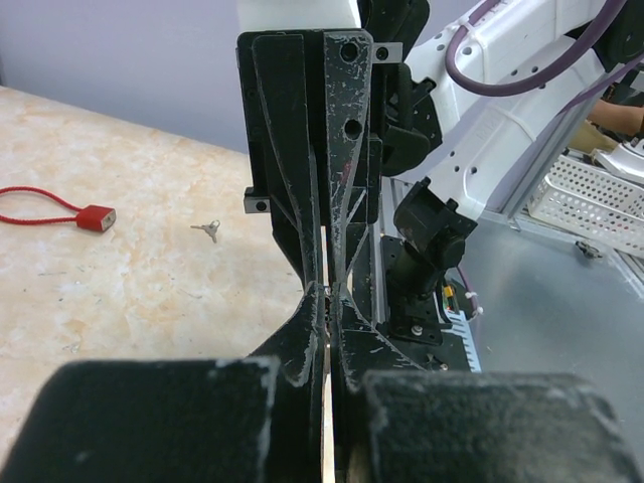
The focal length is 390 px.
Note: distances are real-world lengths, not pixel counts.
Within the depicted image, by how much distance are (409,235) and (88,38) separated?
2.098ft

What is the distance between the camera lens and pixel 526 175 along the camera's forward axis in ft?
2.500

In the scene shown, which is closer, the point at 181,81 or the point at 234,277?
the point at 234,277

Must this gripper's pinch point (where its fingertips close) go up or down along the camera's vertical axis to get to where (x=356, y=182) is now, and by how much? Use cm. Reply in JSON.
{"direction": "up", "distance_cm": 5.0}

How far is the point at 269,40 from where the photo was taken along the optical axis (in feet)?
0.551

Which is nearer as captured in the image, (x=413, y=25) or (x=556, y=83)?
(x=413, y=25)

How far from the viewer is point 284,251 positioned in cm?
20.2

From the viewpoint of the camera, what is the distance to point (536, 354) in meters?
0.517

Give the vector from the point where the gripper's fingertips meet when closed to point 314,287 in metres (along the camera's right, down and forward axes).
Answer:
(-0.005, -0.003, -0.011)

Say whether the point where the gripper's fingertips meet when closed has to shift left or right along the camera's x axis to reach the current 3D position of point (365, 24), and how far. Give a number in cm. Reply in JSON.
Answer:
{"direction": "right", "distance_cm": 2.3}

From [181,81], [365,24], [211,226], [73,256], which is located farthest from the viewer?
[181,81]

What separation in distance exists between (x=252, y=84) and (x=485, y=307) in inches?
19.56

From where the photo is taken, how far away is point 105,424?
3.1cm

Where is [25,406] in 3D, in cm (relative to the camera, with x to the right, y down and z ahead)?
(-24.0, 13.0, 30.9)

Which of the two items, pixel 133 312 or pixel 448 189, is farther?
pixel 448 189

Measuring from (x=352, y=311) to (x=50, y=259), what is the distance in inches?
17.20

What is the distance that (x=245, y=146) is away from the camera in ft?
2.479

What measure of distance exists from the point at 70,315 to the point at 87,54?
0.527 meters

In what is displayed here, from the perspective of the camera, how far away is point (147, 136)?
26.49 inches

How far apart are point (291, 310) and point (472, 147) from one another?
274 mm

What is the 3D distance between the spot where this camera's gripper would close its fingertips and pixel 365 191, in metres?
0.078

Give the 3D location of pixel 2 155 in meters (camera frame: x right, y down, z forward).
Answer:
(-0.443, -0.118, 0.530)

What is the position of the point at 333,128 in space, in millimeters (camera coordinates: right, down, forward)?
(3, -50, 171)

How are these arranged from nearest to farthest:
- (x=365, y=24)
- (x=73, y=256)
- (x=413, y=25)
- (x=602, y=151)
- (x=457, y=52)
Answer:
(x=365, y=24)
(x=413, y=25)
(x=457, y=52)
(x=73, y=256)
(x=602, y=151)

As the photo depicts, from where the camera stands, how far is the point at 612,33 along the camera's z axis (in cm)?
33.3

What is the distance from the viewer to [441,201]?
17.30 inches

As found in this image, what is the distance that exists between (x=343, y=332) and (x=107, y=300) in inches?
15.28
